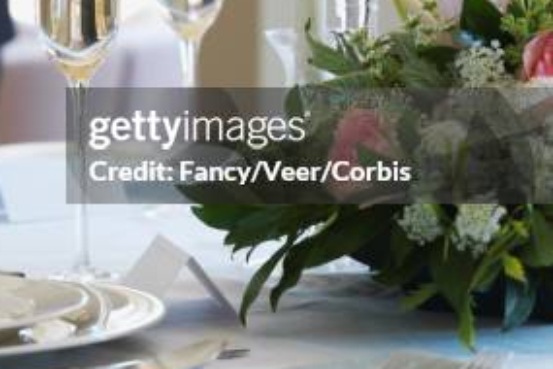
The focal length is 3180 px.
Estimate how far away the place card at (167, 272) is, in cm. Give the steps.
Endpoints: (122, 277), (238, 316)
Physical span ≈ 7.7 cm
Span in the image = √((238 − 122)² + (316 − 277)²) = 122 px
Depth = focal length × physical span / span in the image = 3180 × 7.7 / 122 = 200.7 cm
